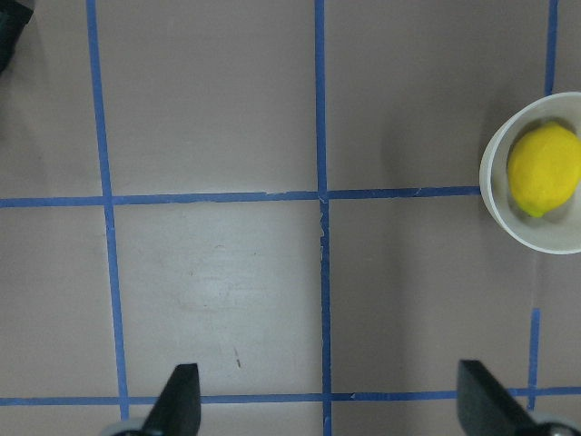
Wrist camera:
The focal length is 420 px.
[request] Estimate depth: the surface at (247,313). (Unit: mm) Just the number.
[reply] 482
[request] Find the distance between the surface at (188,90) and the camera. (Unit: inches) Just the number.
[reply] 17.7
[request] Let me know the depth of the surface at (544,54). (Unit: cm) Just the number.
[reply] 44.3
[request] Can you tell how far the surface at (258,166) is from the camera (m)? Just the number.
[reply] 0.460
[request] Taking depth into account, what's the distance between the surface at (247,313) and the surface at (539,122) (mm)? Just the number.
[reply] 377
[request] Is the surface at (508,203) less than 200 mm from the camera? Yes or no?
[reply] No
